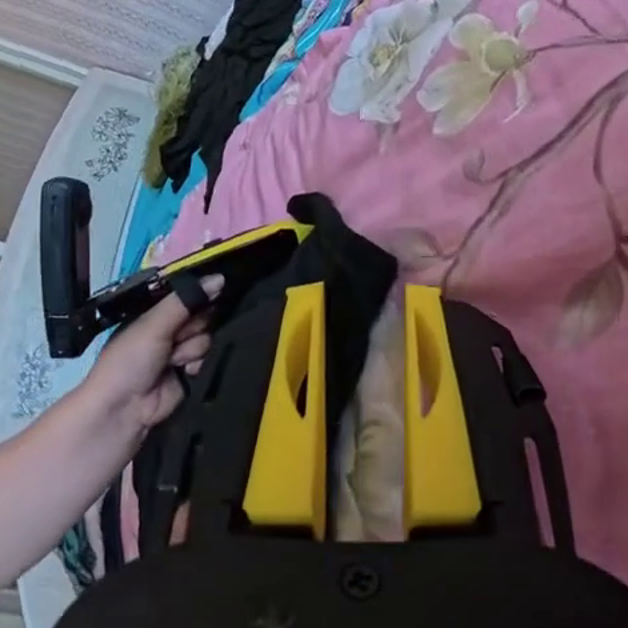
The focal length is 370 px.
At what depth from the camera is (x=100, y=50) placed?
4.507 feet

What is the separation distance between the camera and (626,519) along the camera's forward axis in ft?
0.26

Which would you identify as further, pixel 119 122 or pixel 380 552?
pixel 119 122

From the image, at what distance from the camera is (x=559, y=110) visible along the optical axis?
0.11 meters

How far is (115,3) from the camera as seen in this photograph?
45.17 inches

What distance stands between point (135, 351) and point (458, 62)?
25.8 centimetres

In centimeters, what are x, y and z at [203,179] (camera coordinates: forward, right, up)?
(59.7, -19.1, 22.3)

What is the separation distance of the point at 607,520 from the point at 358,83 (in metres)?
0.28

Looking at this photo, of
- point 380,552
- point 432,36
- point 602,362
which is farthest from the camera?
point 432,36

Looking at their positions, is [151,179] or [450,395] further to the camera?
[151,179]

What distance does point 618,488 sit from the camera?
0.281 feet

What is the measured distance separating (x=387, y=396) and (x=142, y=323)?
16.5cm

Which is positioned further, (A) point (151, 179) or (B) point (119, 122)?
(B) point (119, 122)

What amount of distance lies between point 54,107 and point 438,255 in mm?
2109

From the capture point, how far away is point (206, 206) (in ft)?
1.70

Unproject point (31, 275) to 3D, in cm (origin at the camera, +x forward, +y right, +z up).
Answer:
(117.8, -105.2, 12.3)

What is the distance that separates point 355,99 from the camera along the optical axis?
233mm

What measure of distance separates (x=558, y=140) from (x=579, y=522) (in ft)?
0.46

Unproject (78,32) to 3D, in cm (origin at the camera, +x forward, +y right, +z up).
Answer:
(125.8, -115.4, 125.8)

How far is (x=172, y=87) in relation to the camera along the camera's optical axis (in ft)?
3.15

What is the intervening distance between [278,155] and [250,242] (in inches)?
5.33

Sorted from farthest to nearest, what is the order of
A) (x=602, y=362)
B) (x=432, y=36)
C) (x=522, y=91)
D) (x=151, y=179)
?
(x=151, y=179)
(x=432, y=36)
(x=522, y=91)
(x=602, y=362)

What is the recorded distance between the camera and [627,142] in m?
0.09
